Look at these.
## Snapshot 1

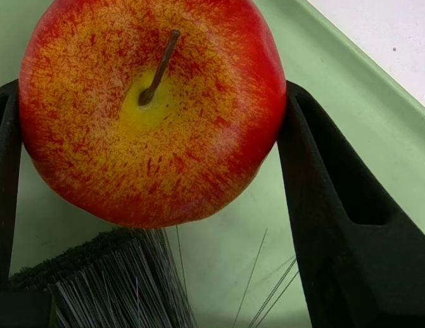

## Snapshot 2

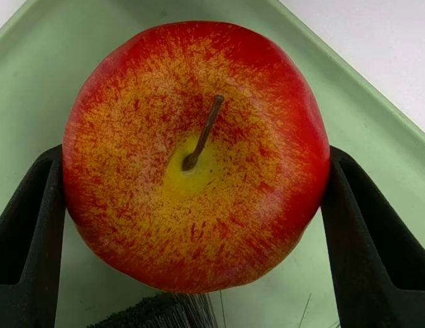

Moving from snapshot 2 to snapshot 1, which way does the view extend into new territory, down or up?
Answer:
down
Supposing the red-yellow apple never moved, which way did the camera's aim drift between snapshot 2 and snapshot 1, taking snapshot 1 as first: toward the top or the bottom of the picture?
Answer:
the top
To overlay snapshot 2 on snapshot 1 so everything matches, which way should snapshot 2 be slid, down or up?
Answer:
up
